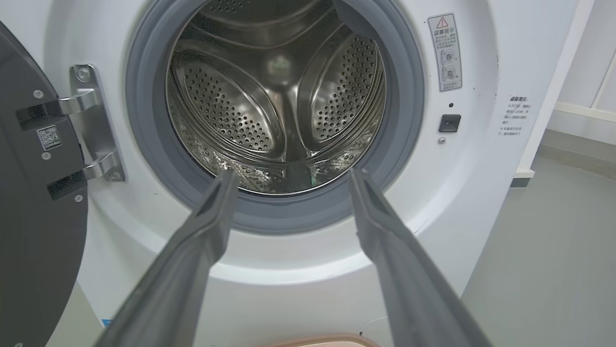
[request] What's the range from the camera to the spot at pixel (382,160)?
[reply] 0.361 meters
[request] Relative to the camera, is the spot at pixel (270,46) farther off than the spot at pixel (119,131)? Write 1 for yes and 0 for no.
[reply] 1
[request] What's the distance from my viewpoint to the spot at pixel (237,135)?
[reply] 0.743 meters
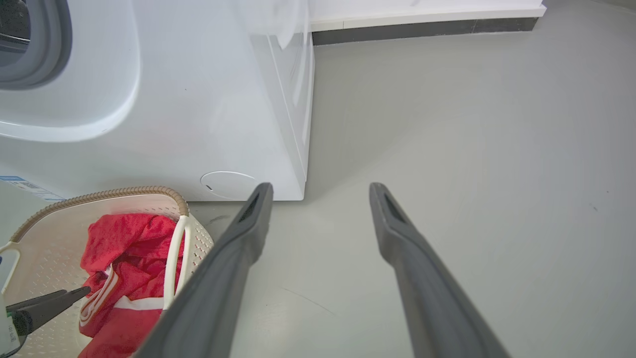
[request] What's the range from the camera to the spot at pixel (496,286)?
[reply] 0.380 meters
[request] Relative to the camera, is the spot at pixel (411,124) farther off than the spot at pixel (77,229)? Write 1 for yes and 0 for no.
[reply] 1
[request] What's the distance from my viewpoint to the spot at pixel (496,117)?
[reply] 0.558 meters
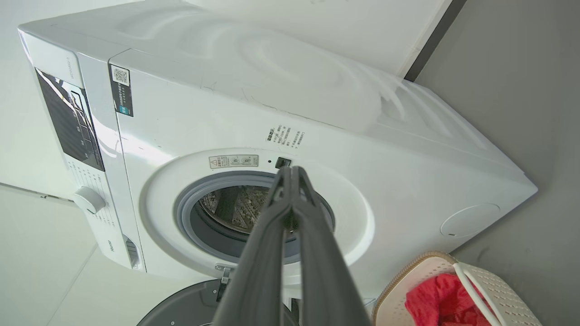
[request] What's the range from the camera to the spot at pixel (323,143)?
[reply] 0.313 meters
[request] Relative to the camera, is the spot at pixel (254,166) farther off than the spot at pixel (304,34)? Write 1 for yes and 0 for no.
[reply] 0
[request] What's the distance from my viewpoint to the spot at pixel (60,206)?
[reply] 1.226 meters
